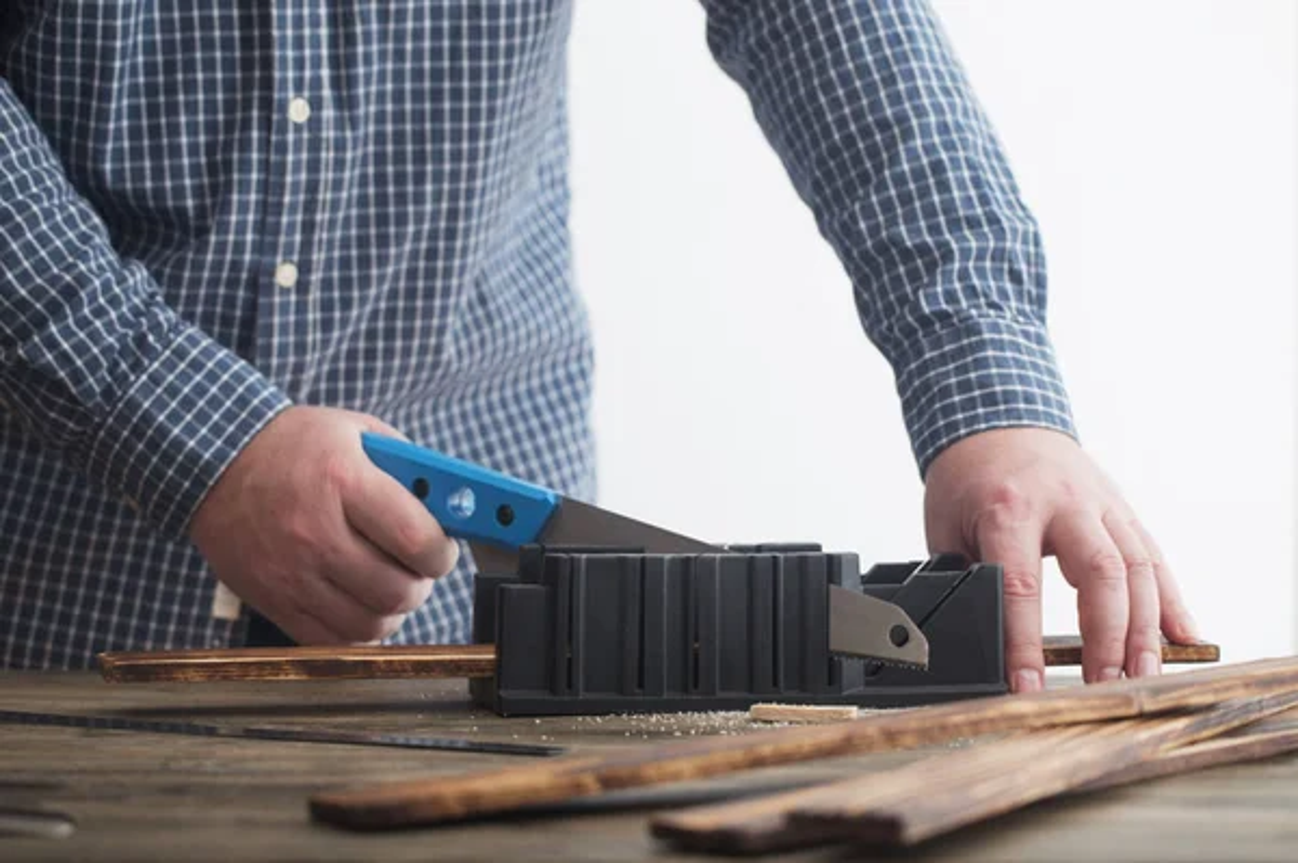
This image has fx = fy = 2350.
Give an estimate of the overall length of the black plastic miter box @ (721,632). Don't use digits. twenty-seven centimetres
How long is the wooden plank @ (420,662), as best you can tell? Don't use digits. fifty-seven centimetres
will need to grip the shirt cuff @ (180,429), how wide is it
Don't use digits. eight centimetres
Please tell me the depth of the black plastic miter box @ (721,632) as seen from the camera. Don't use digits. one hundred twenty-two centimetres
